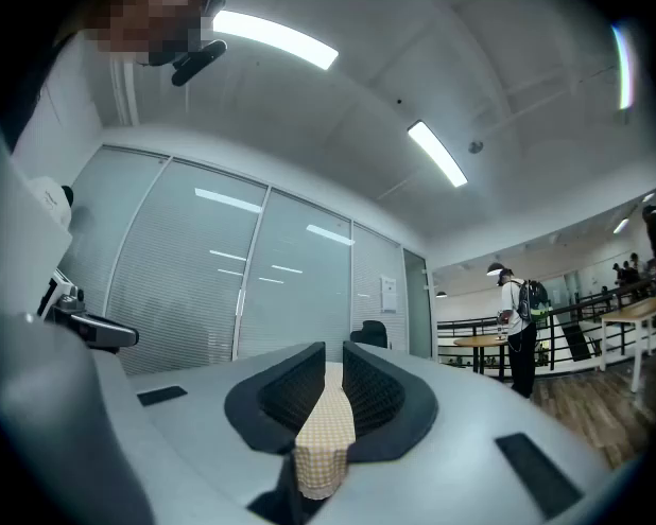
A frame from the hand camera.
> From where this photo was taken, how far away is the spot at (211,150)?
Roughly 1.30m
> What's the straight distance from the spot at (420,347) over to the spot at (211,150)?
Roughly 4.02m
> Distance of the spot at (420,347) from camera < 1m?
No
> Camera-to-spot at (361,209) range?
Roughly 2.26m
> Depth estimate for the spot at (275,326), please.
Roughly 1.24m
